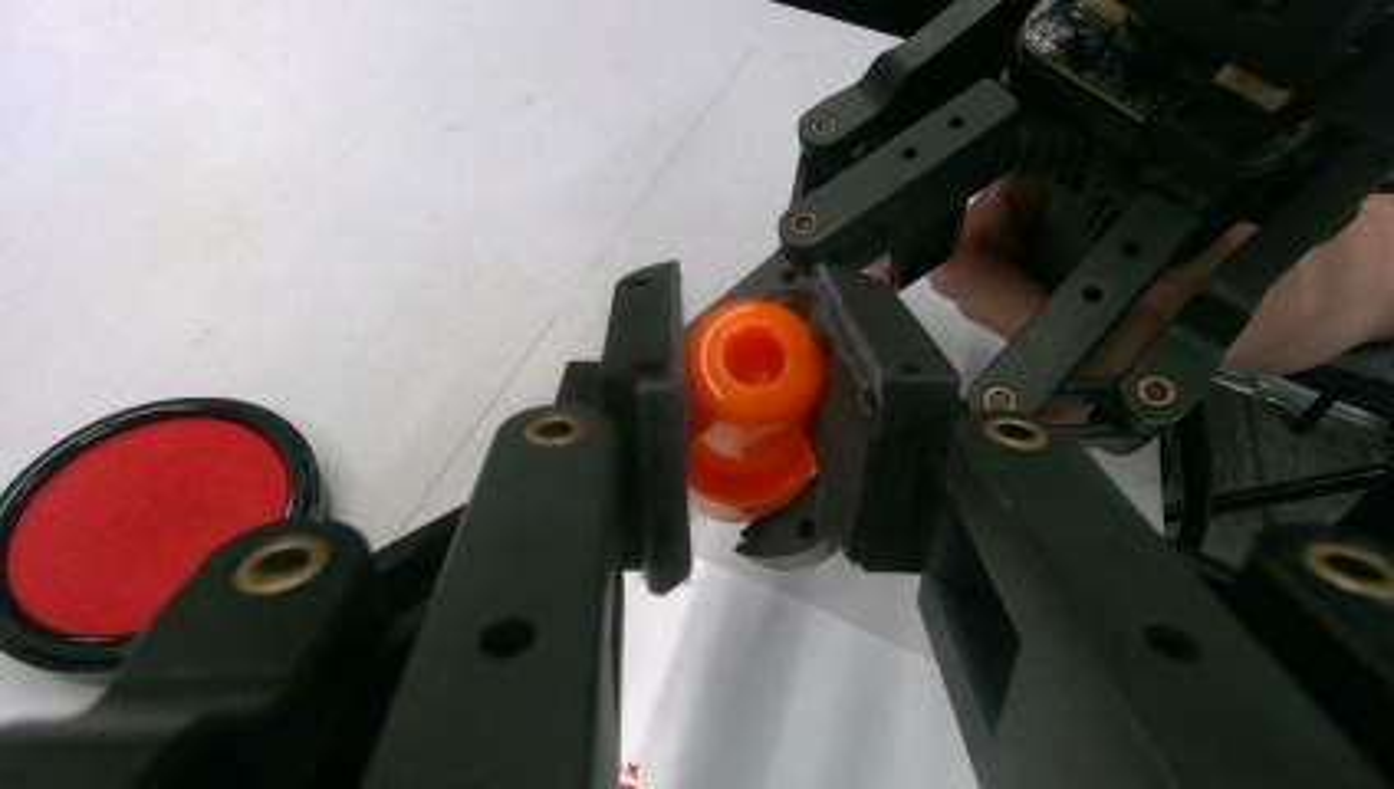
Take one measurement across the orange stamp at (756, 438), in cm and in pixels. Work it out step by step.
Actual size: about 3.2 cm
Opposite edges: (756, 300), (756, 517)
Size in pixels = 517 - 300 = 217 px
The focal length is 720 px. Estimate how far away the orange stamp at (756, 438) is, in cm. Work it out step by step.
Depth = focal length * actual size / size in pixels = 720 * 3.2 / 217 = 10.6 cm
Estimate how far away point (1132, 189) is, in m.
0.12
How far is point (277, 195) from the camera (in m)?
0.25
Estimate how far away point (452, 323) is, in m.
0.23
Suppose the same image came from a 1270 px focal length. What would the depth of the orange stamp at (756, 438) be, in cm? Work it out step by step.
Depth = focal length * actual size / size in pixels = 1270 * 3.2 / 217 = 18.7 cm
